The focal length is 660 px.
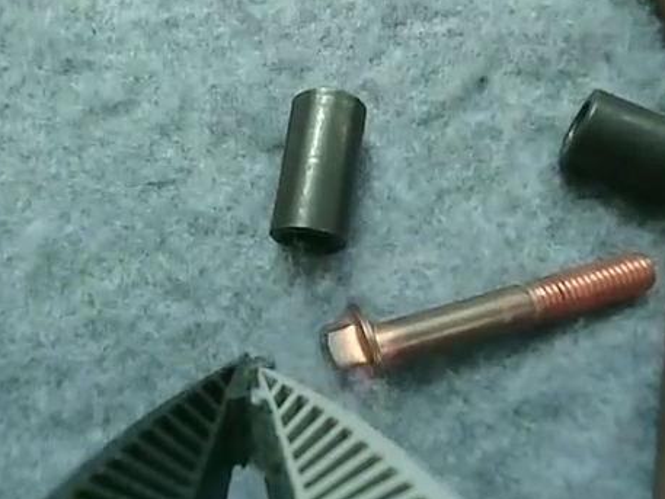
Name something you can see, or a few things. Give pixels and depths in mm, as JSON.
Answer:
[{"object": "loose bolt", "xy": [486, 314], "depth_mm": 142}, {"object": "black sleeve", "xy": [319, 166], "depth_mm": 145}]

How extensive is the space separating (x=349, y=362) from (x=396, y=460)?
1.46 inches

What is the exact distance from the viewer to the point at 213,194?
159 millimetres

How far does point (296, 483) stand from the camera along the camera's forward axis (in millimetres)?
91

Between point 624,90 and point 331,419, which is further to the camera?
point 624,90

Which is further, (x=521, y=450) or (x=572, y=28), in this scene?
(x=572, y=28)

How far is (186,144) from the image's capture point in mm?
162

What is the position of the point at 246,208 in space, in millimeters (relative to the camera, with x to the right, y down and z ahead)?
(-21, -10, 158)

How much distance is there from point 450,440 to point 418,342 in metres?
0.023

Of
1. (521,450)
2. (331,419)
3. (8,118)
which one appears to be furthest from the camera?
(8,118)

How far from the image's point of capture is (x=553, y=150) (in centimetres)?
16.2

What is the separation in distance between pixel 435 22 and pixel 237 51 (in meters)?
0.051

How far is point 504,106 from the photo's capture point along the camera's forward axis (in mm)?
165

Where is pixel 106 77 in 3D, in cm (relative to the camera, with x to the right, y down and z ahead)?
(-5.8, -4.4, 16.7)

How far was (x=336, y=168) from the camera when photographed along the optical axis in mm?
146

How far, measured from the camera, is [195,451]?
10.0cm

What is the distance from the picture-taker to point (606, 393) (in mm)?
146

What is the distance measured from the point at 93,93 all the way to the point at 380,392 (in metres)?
0.103
